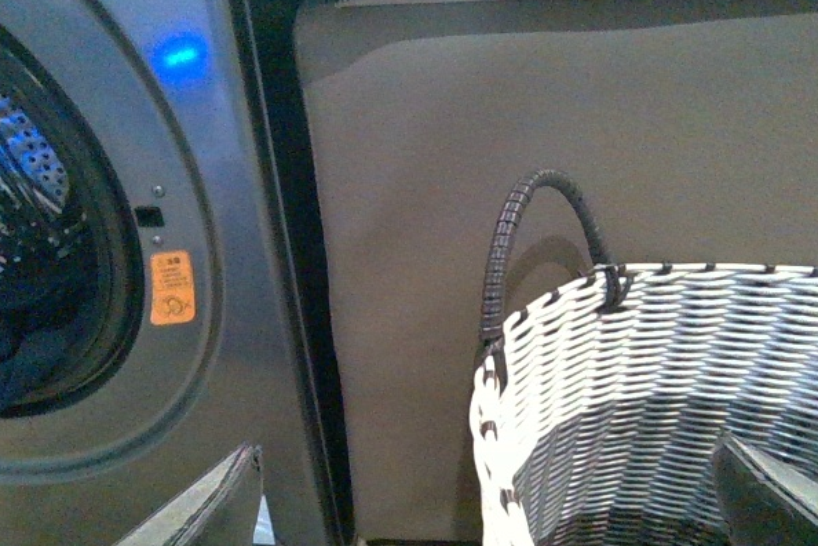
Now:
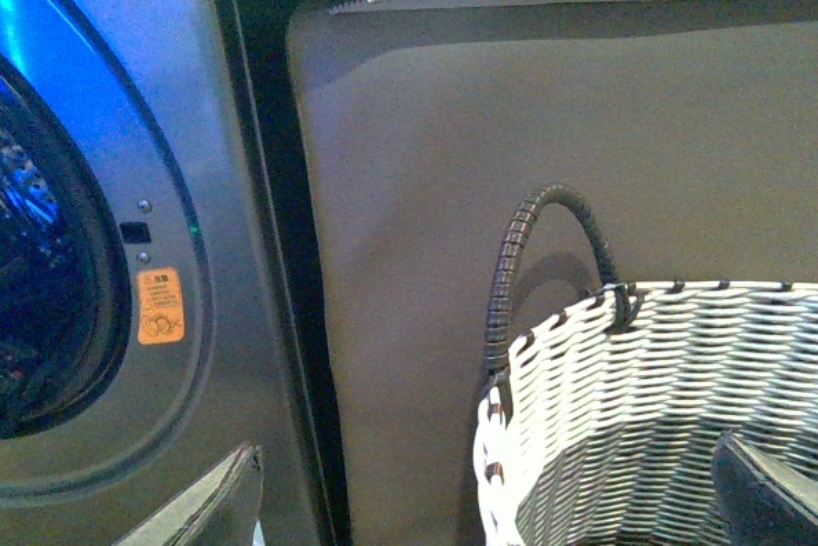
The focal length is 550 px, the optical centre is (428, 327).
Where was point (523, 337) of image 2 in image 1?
[518, 312]
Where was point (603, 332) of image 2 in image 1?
[595, 312]
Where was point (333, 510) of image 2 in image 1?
[336, 489]
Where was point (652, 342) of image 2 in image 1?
[641, 322]
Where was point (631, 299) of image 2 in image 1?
[621, 280]
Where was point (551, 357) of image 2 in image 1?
[544, 333]
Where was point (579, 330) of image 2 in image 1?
[571, 308]
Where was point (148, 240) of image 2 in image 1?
[161, 224]
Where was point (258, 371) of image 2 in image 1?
[264, 351]
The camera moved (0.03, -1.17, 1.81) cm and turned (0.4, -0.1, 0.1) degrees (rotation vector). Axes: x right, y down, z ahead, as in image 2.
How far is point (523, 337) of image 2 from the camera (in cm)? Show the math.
In image 1: (518, 312)
Lens distortion: small
With the camera's turn undone = (518, 312) rotated by (-0.4, 0.1, -0.1) degrees = (519, 316)
Parallax in y = 316 − 337 = -21 px
Pixels from centre = 316 − 327 = -11 px
Depth = (focal length × move down − pixels from centre × move ahead) / parallax = (550 × (-1.17) − (-11) × 1.81) / (-21) = (-643.5 − (-19.91)) / (-21) = -623.59 / (-21) = 29.7 cm
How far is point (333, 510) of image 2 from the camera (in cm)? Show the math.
In image 1: (336, 489)
Lens distortion: small
With the camera's turn undone = (336, 489) rotated by (-0.4, 0.1, -0.1) degrees = (337, 493)
Parallax in y = 493 − 510 = -17 px
Pixels from centre = 493 − 327 = 166 px
Depth = (focal length × move down − pixels from centre × move ahead) / parallax = (550 × (-1.17) − 166 × 1.81) / (-17) = (-643.5 − 300.46) / (-17) = -943.96 / (-17) = 55.5 cm
